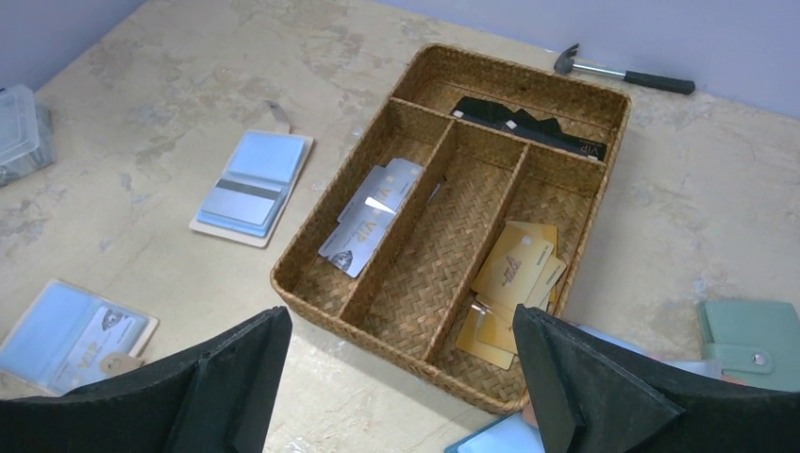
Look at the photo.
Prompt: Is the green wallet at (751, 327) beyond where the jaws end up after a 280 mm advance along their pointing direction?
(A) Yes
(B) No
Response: (B) No

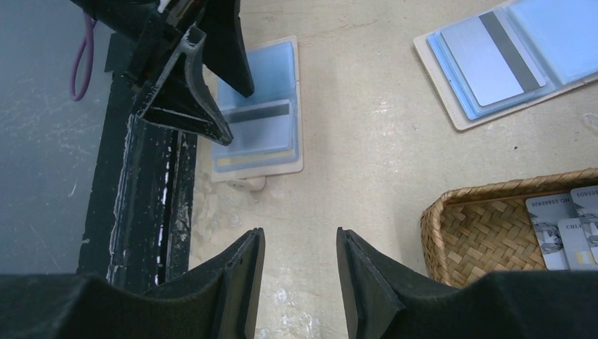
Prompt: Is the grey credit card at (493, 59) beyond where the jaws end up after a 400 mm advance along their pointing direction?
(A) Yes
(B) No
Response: (B) No

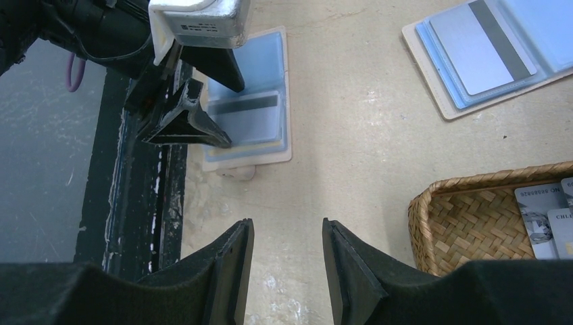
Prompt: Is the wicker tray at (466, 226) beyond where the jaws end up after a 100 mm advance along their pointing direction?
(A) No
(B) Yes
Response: (A) No

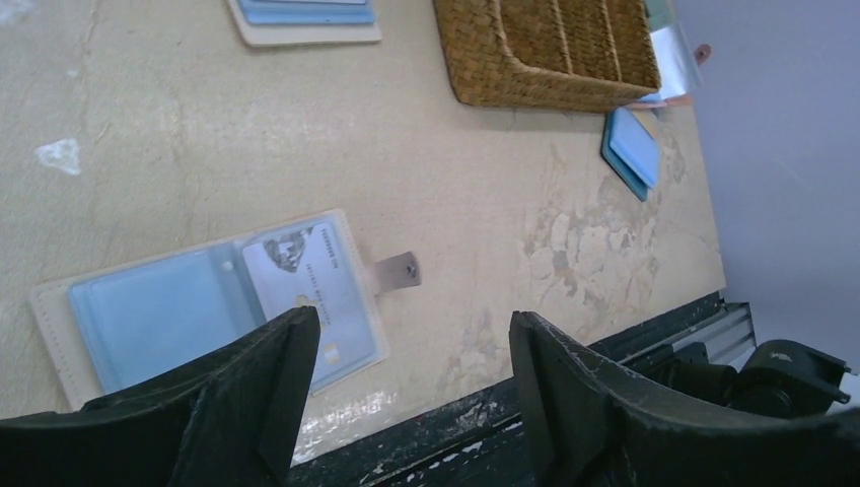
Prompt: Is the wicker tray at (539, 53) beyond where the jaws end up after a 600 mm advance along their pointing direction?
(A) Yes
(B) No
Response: (B) No

